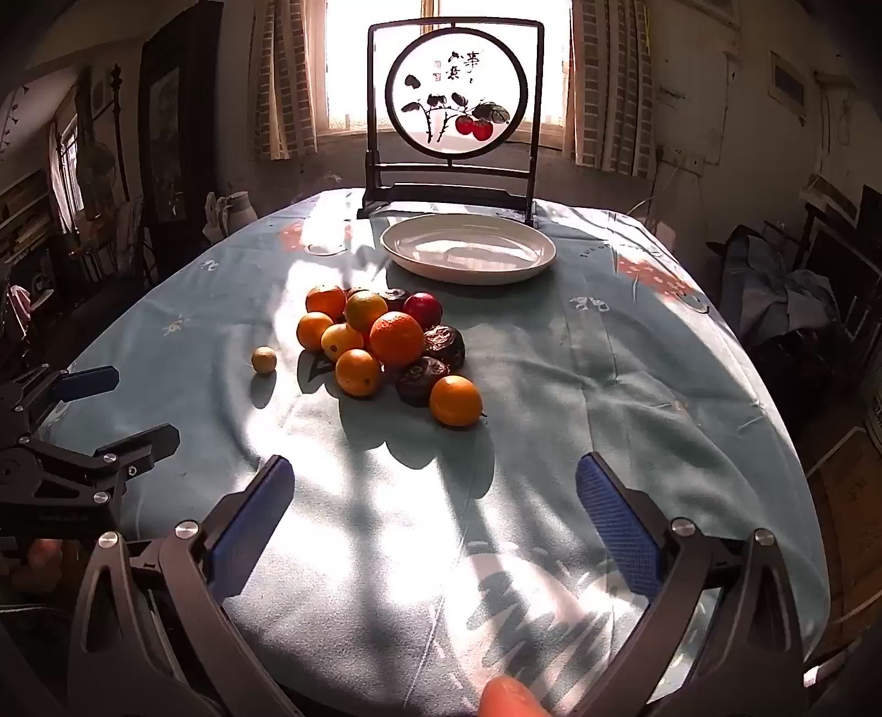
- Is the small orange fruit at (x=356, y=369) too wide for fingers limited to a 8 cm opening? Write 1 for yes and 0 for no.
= 0
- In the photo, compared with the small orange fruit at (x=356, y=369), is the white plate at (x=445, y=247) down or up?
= up
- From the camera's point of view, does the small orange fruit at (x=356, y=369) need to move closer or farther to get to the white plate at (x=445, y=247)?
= farther
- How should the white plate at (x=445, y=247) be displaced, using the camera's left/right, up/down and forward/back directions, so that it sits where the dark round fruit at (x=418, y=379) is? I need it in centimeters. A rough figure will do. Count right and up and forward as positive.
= [-3, -19, -25]
